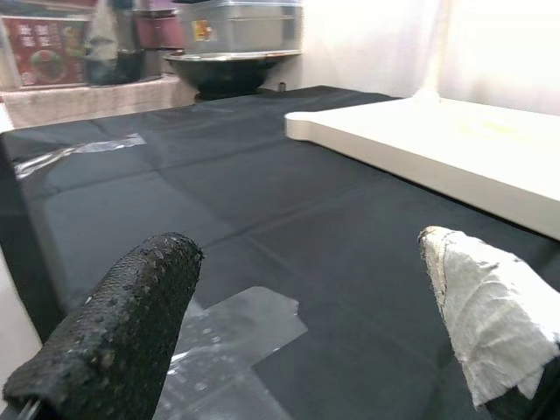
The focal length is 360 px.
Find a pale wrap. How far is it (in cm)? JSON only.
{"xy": [486, 307], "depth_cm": 7.2}
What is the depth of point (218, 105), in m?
0.766
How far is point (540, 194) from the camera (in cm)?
31.7
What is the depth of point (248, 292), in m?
0.247
